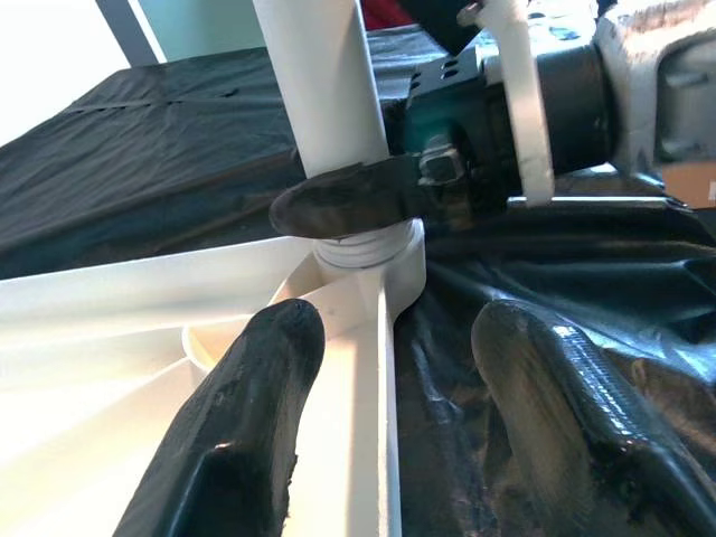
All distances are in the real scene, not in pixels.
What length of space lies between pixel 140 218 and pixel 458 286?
209 mm

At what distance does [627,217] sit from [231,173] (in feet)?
0.75

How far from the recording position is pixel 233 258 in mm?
208

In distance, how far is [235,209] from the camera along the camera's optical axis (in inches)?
11.14

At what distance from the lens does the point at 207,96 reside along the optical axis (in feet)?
1.38

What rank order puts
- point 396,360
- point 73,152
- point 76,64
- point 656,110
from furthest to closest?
1. point 76,64
2. point 73,152
3. point 396,360
4. point 656,110

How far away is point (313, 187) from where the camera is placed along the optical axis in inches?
6.46

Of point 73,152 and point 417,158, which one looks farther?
point 73,152

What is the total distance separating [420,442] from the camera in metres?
0.15

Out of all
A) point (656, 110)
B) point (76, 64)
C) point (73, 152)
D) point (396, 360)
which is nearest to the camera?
point (656, 110)

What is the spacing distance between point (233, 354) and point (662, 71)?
0.14 m

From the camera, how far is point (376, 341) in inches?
7.17

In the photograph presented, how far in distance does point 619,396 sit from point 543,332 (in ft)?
0.05

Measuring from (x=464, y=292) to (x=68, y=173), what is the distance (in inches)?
13.33

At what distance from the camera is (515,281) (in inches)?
7.90

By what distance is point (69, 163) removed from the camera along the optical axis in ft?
1.26

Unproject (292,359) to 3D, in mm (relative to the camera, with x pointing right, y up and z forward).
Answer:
(-13, -16, 81)

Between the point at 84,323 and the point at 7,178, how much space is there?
0.856 feet

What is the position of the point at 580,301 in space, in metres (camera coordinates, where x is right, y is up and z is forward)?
(0.088, -0.013, 0.185)

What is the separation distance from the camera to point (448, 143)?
0.480 feet

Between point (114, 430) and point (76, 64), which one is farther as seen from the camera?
point (76, 64)

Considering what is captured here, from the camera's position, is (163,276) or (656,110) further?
(163,276)

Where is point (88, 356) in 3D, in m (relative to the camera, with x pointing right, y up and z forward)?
(-0.110, -0.035, 0.182)
